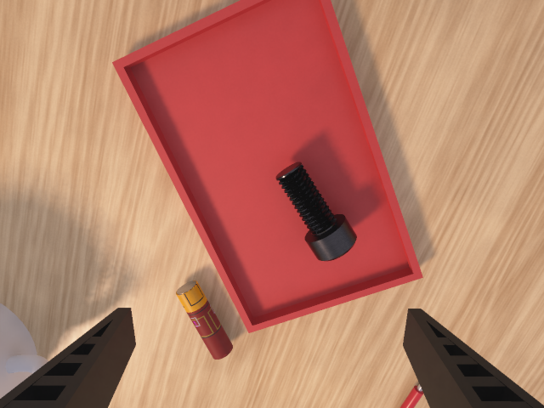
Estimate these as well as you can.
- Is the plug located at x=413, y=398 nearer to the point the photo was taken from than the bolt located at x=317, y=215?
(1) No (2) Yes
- (1) No
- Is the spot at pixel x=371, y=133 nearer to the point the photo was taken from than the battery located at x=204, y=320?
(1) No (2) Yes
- (2) Yes
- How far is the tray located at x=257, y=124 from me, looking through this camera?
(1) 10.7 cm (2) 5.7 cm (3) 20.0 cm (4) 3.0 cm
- (3) 20.0 cm
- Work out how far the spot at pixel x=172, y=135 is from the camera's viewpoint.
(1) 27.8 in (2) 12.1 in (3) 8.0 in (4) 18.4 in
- (3) 8.0 in
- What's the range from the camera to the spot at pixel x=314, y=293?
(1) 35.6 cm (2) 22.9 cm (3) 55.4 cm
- (2) 22.9 cm
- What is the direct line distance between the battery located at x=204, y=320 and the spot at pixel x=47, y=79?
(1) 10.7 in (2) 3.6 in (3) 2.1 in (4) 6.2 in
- (4) 6.2 in
